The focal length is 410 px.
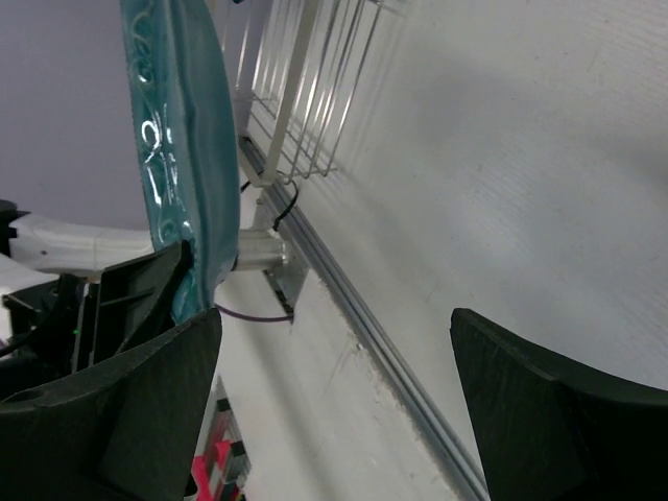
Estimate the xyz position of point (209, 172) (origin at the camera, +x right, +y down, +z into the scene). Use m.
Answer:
(-0.070, -0.044, 0.221)

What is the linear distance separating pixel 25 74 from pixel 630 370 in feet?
2.659

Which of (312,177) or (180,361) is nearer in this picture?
(180,361)

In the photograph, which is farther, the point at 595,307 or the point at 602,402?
the point at 595,307

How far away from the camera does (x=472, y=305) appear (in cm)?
35.4

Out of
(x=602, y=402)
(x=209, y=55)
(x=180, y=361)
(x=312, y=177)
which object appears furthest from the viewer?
(x=312, y=177)

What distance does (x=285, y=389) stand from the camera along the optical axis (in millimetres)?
674

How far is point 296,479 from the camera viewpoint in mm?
658

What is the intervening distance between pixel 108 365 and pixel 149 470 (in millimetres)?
26

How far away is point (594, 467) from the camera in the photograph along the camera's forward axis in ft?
0.215

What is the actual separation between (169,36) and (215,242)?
108 mm

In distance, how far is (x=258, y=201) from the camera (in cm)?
70.4

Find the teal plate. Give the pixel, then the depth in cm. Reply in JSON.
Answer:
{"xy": [172, 125], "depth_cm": 21.8}

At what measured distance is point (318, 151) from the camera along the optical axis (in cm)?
55.0

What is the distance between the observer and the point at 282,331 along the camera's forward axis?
0.673 meters

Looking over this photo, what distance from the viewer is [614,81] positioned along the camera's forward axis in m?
0.254

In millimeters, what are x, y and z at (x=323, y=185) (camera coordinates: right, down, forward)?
(-21, -91, 551)

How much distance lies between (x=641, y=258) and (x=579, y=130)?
92mm
